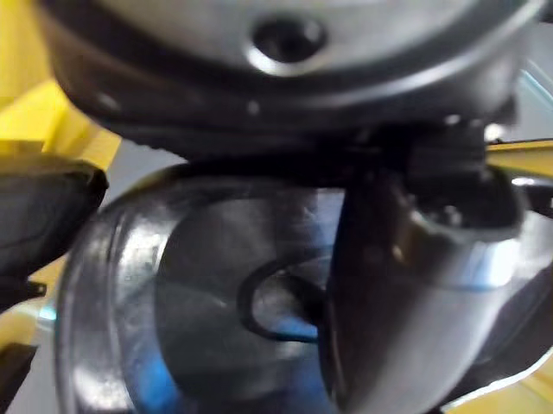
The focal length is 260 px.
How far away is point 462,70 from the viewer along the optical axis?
0.048m

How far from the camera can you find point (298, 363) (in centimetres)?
10.6

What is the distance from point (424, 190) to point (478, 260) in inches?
0.59

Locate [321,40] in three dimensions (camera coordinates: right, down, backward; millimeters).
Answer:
(6, -32, -47)

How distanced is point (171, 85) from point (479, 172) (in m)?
0.060

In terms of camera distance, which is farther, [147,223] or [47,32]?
[147,223]

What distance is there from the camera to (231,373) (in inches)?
3.99

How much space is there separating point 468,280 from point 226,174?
5.8cm

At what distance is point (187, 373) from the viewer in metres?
0.096

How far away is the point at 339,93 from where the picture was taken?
5.1cm

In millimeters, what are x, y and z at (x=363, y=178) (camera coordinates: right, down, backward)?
(18, -10, -61)

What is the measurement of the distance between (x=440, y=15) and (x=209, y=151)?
0.052 m

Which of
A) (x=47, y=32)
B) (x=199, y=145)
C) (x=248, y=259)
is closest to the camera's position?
(x=47, y=32)

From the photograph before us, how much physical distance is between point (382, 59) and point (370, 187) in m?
0.025

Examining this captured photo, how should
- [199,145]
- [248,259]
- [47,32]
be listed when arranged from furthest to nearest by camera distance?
[248,259]
[199,145]
[47,32]

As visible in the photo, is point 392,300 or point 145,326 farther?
point 145,326

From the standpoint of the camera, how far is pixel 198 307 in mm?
92

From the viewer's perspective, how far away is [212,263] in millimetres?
86

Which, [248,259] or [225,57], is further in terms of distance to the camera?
[248,259]

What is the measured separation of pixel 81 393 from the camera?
7.5cm

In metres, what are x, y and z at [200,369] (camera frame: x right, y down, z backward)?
(-0.033, 0.056, -0.097)

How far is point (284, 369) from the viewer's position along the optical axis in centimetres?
10.5
